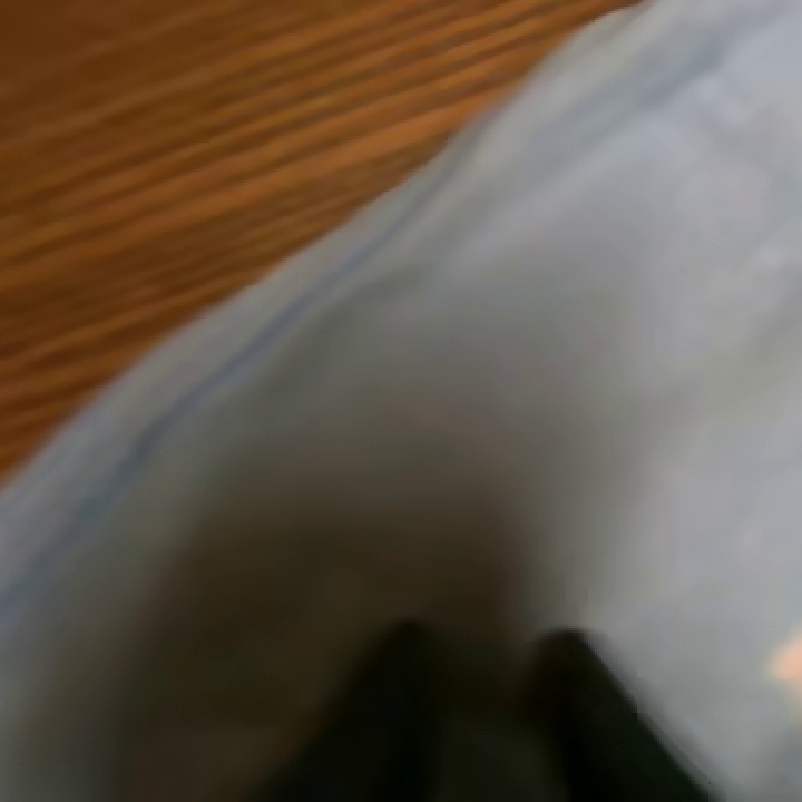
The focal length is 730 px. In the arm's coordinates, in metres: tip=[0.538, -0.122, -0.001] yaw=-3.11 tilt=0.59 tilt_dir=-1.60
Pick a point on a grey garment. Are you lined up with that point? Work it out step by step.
Grey garment: at (636, 399)
Where the gripper would land: (489, 651)
Offset right in the picture ≈ 0.020 m
Offset up in the picture ≈ 0.034 m
Picture right, in the arm's axes = (cos(yaw), sin(yaw)) = (cos(-3.11), sin(-3.11)) = (-1.000, -0.032)
Picture up, in the arm's axes = (-sin(yaw), cos(yaw)) = (0.032, -1.000)
Move = offset right · picture right + offset up · picture up = 0.020 · (-1.000, -0.032) + 0.034 · (0.032, -1.000) = (-0.019, -0.035) m
New position = tip + move = (0.538, -0.122) + (-0.019, -0.035) = (0.519, -0.157) m
Distance to move = √((-0.019)² + (-0.035)²) = 0.040 m
Lined up (within 0.02 m)? 0.040 ≥ 0.02, so no
